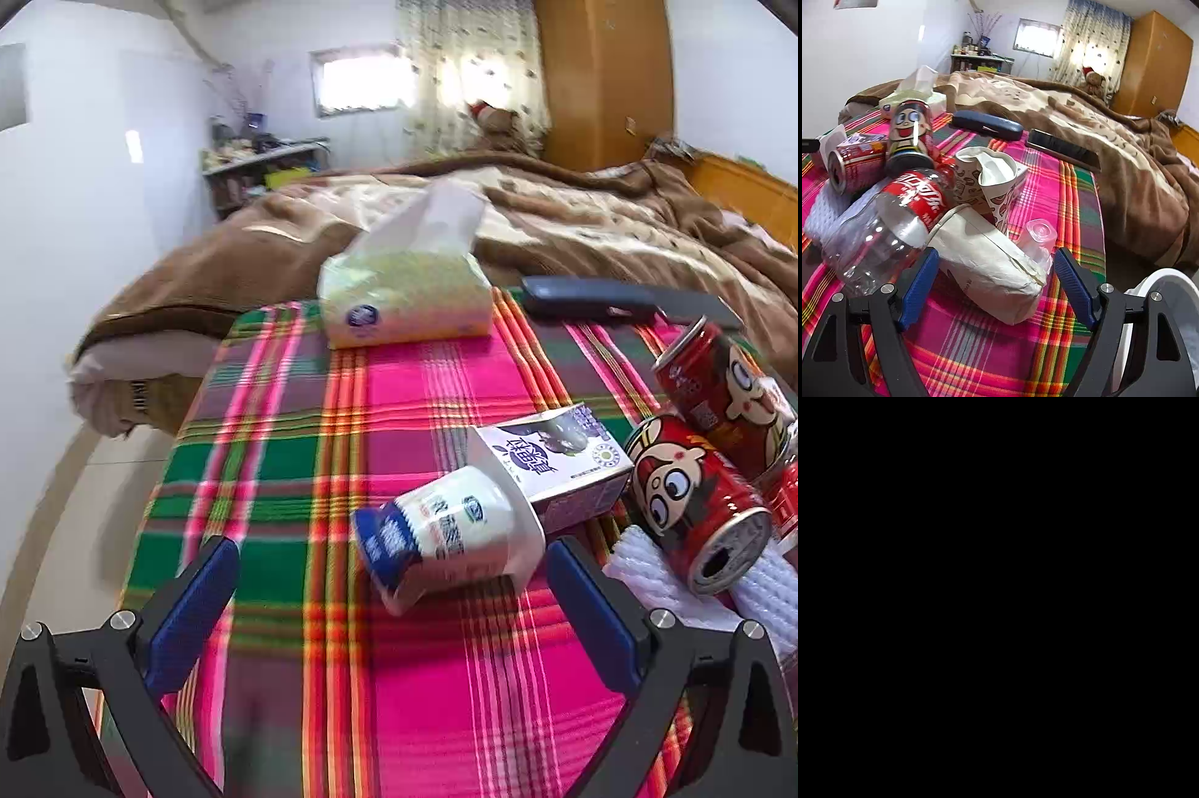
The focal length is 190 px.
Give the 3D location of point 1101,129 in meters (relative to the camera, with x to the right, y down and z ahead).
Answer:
(0.461, -0.313, 0.733)

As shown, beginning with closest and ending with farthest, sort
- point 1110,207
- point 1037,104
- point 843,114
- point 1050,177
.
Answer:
point 1050,177 → point 1110,207 → point 843,114 → point 1037,104

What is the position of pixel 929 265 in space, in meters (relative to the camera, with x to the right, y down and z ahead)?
(-0.039, 0.037, 0.095)

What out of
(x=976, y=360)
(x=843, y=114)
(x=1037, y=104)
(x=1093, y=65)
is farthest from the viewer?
(x=1093, y=65)

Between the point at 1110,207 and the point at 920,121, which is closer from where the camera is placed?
the point at 920,121

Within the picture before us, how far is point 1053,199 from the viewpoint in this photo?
24.2 cm

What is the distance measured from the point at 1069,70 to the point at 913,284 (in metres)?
2.665

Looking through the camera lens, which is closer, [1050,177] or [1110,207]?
[1050,177]

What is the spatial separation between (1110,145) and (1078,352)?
0.631 m

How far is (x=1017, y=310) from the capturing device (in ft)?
0.357

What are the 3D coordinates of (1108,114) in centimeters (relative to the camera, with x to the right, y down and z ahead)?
(83.0, -65.0, 117.6)

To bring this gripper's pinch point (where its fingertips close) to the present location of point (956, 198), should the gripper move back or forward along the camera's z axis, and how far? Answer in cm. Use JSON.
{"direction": "forward", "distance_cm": 2.0}

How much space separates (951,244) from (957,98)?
0.701 m

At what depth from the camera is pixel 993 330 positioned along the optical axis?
0.380 feet

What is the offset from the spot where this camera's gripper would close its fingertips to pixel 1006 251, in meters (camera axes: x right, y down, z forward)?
(0.007, -0.004, -0.006)

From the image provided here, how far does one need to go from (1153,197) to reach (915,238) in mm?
682

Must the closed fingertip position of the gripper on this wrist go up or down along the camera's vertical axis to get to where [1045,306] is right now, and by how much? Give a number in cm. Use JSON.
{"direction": "down", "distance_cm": 5.1}

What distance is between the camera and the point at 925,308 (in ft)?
0.384

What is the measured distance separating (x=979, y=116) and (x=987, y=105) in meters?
0.251

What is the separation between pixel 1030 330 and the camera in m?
0.120

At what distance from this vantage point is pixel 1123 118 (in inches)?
45.09

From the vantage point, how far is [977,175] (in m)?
0.138

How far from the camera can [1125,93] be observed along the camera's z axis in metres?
1.525

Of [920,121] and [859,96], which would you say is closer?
[920,121]

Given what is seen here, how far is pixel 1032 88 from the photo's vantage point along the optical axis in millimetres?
1105

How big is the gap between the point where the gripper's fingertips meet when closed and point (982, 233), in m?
0.018

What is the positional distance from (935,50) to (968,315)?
7.693ft
